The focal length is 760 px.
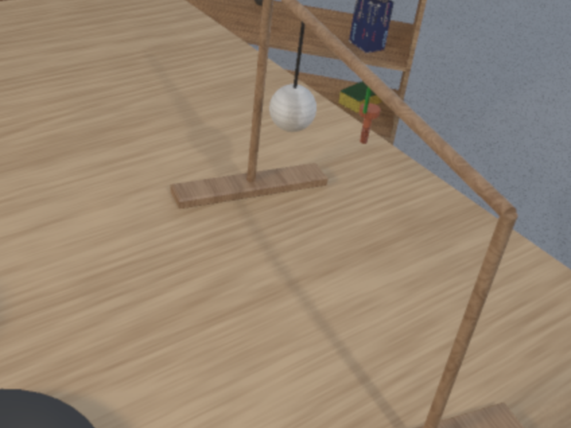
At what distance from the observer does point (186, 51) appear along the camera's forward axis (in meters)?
1.010

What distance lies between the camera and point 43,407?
508 millimetres

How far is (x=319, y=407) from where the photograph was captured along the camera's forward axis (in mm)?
556

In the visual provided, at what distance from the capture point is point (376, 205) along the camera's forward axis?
773 mm

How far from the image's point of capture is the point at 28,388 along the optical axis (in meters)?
0.539

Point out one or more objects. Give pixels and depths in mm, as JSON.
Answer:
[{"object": "ball", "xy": [292, 108], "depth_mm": 624}]

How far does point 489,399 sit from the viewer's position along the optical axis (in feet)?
1.906

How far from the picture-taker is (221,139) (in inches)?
33.20
